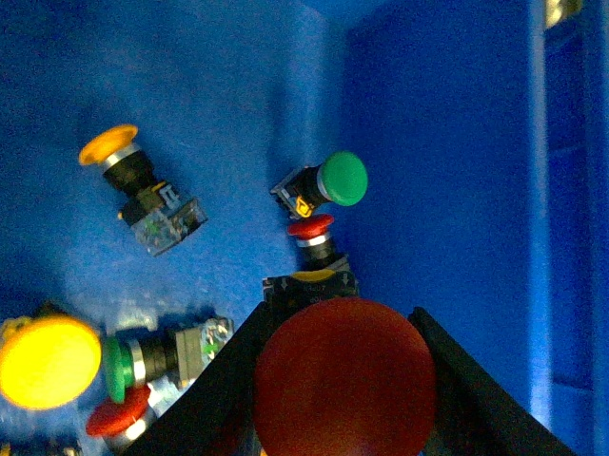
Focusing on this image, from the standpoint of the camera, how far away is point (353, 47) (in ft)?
1.19

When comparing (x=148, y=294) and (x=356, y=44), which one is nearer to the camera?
(x=148, y=294)

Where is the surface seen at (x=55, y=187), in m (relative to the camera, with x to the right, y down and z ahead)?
(-0.148, -0.027, 0.225)

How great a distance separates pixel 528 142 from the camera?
226mm

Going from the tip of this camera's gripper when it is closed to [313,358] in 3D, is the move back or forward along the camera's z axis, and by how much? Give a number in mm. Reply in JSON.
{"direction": "back", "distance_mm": 31}

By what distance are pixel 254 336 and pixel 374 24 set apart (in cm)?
34.8

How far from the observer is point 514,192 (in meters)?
0.23

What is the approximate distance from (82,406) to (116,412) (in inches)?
0.96

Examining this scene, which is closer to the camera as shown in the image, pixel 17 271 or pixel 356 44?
pixel 17 271

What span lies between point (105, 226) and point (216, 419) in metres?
0.21

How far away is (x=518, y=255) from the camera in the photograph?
222 millimetres

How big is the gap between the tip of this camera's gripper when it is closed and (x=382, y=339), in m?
0.03

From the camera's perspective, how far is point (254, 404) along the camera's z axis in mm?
65

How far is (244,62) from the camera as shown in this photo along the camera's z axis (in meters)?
0.31

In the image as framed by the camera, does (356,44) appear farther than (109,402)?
Yes

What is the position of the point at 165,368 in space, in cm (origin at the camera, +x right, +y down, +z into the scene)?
(-8.4, 8.1, 22.7)

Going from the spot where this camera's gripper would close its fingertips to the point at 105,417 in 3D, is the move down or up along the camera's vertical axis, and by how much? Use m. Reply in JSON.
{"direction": "down", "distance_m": 0.081}

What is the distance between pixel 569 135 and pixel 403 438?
13.03 inches

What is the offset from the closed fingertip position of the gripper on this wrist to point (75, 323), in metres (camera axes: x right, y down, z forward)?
(-0.110, 0.018, 0.064)

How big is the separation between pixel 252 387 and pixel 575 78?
36.8 cm

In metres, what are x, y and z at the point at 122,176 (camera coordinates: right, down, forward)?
(-0.106, -0.033, 0.221)

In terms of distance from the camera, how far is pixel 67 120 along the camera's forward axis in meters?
0.23

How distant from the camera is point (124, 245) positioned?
24.2 centimetres

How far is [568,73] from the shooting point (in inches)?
12.36

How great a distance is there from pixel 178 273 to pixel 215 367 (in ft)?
0.64
